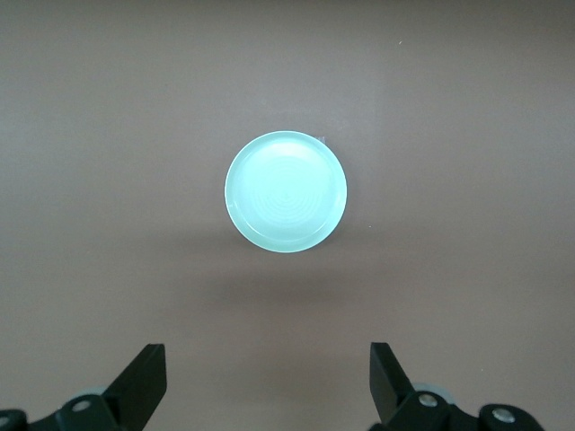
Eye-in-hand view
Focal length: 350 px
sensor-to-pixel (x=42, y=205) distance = 538 mm
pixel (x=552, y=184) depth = 547 mm
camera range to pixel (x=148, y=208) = 542 mm
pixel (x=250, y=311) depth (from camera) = 570 mm
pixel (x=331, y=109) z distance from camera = 525 mm
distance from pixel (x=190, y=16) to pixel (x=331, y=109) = 245 mm
